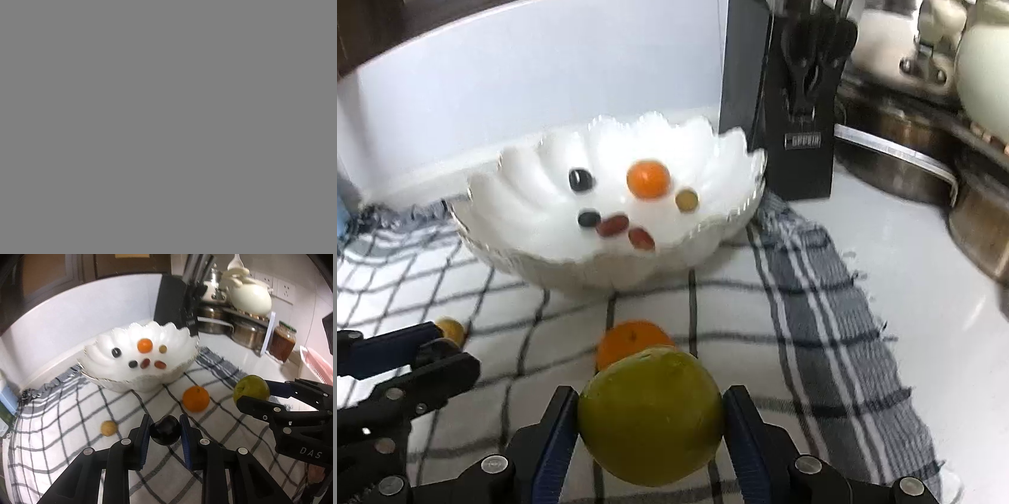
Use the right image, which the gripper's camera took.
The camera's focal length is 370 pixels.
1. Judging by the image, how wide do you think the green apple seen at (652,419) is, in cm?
4.5 centimeters
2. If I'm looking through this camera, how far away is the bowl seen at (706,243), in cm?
24.0 centimeters
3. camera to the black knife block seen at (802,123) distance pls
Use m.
0.313 meters
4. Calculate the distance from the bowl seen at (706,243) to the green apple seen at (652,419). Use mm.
159 millimeters
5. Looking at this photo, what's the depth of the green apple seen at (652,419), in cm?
10.1 centimeters
